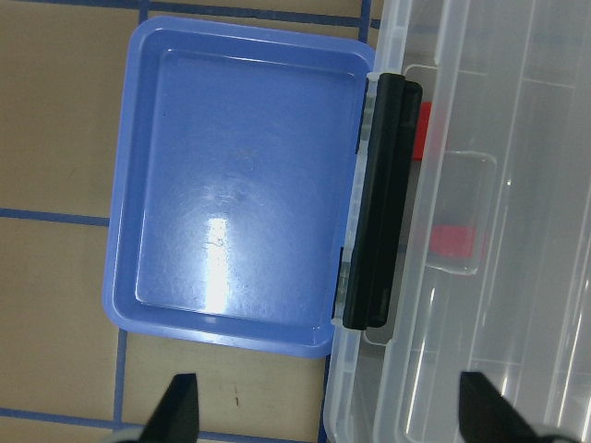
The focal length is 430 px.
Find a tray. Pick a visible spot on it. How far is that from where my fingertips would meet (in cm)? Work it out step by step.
Where the fingertips would meet: pixel (330, 376), depth ≈ 16.0 cm
Tray: pixel (235, 232), depth ≈ 47.5 cm
Ahead = object depth - fingertip depth = 47.5 - 16.0 = 31.5 cm
Right of the fingertips ≈ -8.2 cm
Down from the fingertips ≈ -4.6 cm
Total distance = sqrt(ahead^2 + right^2 + down^2) = sqrt(31.5^2 + (-8.2)^2 + (-4.6)^2) = 32.9 cm
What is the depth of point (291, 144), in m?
0.466
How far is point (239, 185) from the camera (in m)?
0.471
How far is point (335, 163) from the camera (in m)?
0.466
